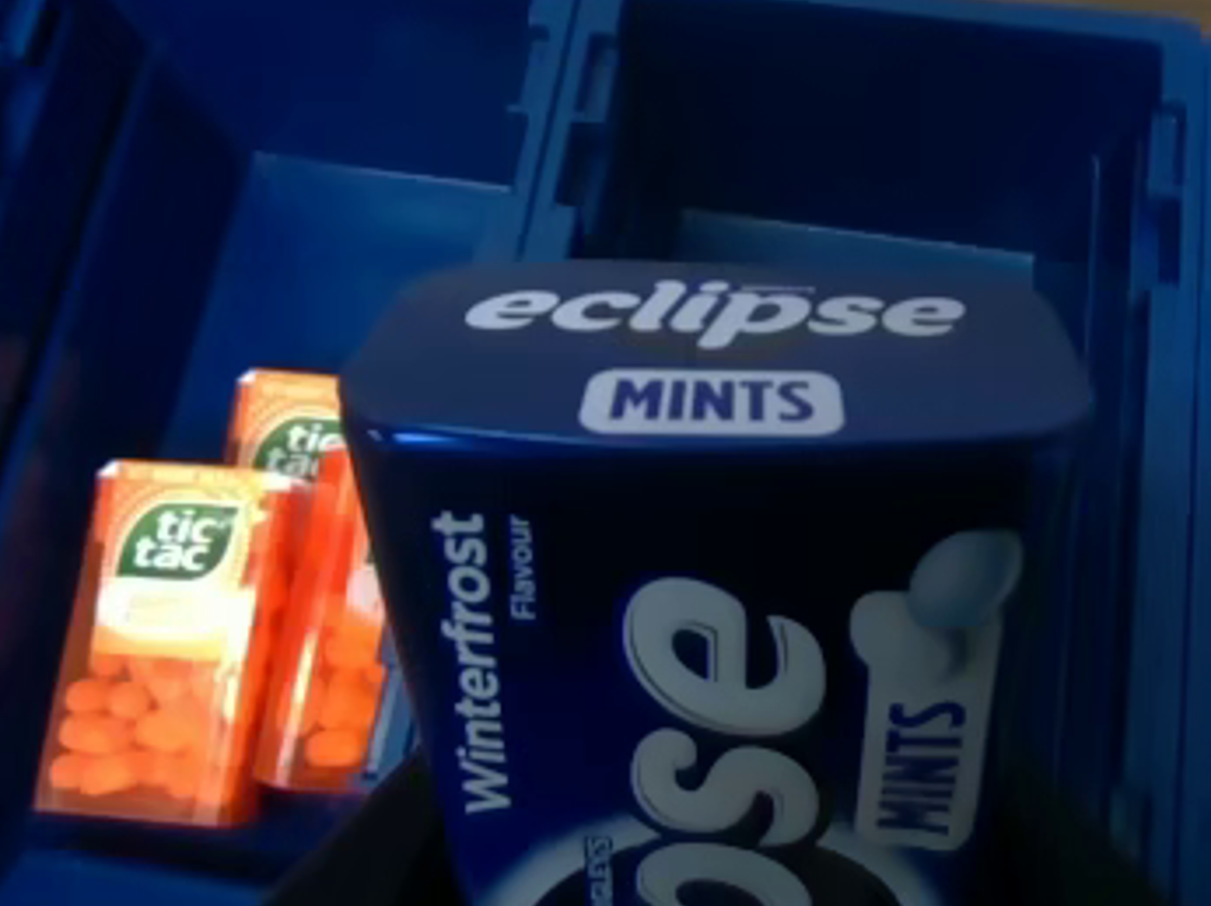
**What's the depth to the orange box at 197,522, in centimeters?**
Around 21.2 centimeters.

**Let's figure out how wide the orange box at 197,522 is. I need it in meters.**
Approximately 0.037 meters.

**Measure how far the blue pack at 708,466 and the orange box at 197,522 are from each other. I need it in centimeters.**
Straight line: 19.0 centimeters.

